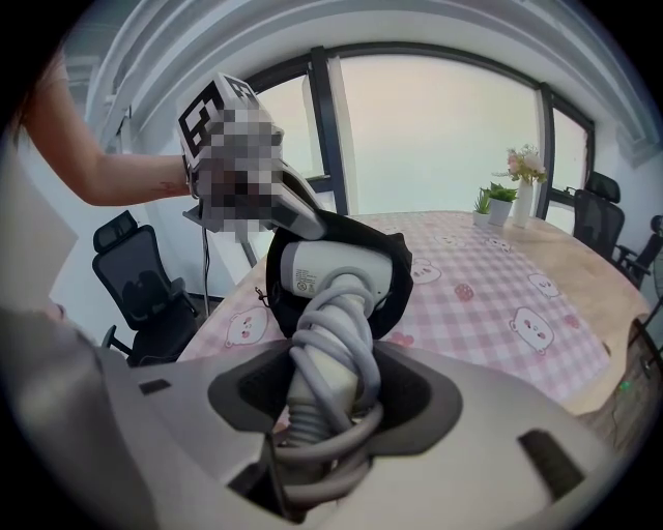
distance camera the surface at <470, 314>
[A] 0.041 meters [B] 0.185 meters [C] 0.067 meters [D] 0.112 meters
B
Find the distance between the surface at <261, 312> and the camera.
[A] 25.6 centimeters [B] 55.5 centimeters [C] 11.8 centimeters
A
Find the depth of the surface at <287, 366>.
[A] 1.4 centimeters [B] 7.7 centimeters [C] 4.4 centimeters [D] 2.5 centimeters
B
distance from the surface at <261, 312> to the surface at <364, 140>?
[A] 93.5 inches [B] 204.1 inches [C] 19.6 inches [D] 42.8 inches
D
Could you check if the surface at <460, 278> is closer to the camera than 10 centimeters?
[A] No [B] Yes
A
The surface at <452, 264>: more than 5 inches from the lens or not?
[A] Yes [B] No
A
